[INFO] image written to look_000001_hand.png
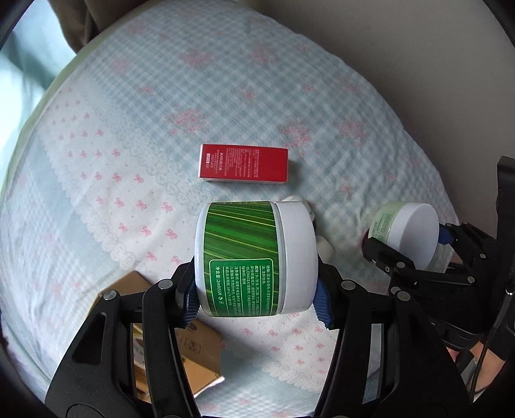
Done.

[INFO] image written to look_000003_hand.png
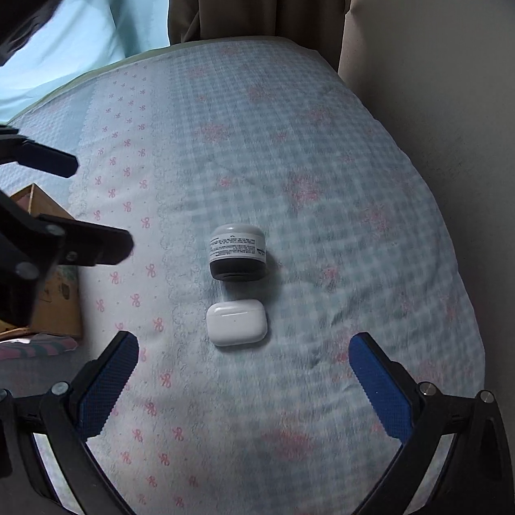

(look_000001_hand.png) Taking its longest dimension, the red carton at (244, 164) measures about 10.4 centimeters.
